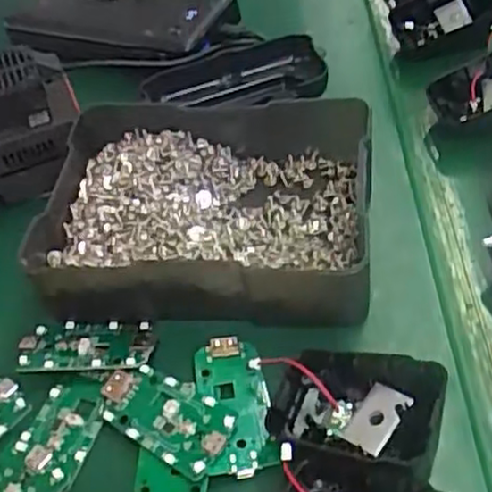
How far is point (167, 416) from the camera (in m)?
0.30
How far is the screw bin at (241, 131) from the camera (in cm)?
36.0
